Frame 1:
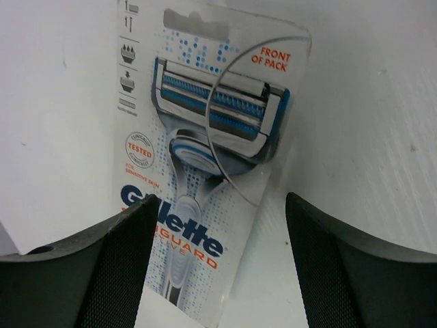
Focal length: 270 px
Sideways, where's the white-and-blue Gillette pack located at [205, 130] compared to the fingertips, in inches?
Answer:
left: 0.4 inches
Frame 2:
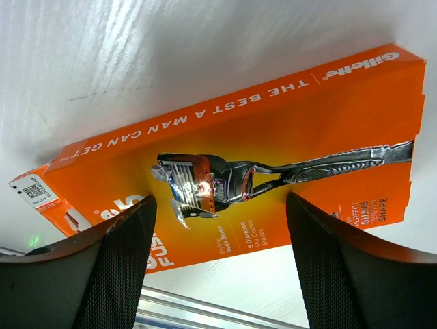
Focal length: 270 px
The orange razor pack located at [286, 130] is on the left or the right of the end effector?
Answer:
right
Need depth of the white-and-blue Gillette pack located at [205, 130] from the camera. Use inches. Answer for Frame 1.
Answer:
around 6.6 inches
